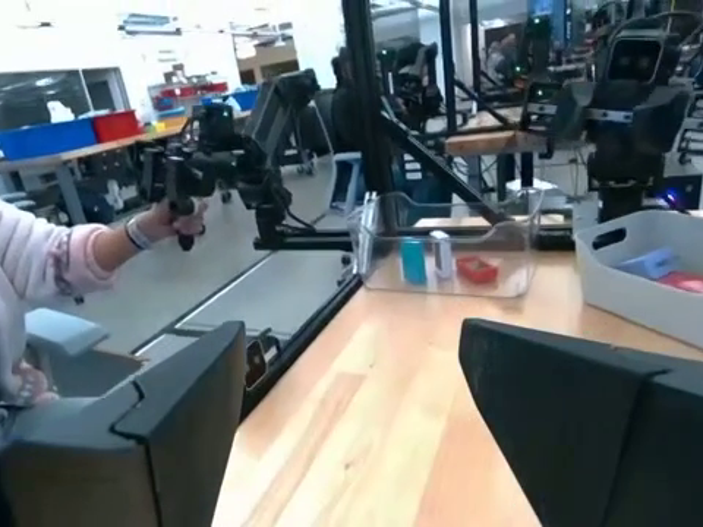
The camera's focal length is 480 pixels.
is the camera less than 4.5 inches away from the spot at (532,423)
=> Yes.
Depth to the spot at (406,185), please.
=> Approximately 81.7 centimeters.
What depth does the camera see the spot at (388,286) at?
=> Approximately 71.2 centimeters.
